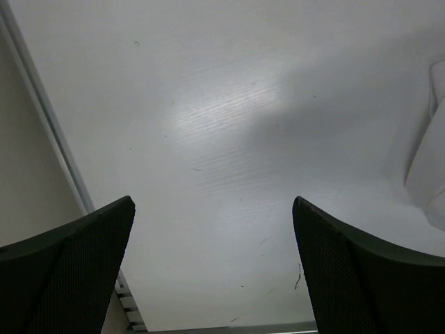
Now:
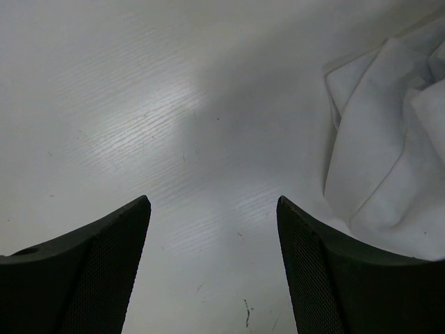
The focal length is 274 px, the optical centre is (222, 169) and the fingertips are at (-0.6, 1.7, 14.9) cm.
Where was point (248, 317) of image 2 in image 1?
[298, 280]
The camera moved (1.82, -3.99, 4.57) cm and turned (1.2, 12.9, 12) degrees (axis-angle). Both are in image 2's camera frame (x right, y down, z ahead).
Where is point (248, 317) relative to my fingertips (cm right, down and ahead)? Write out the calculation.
Same point in image 1: (298, 280)
Lens distortion: small
Without the rotation = (298, 280) rotated by (-1.2, -12.9, -12) degrees = (256, 270)
Shift in y = 270 - 317 = -47 px
Pixels from centre = 270 - 169 = 101 px
Depth = (focal length · move down - pixels from centre · move ahead) / shift = (274 · (-3.99) - 101 · 4.57) / (-47) = (-1093.26 - 461.57) / (-47) = -1554.83 / (-47) = 33.1 cm
Right of the camera ≈ 3.2 cm
Down from the camera ≈ 18.1 cm
Offset = (right, down, depth) - fingertips = (3.2, 18.1, 33.1) - (-0.6, 1.7, 14.9) = (3.8, 16.4, 18.2) cm
Between the fingers? no
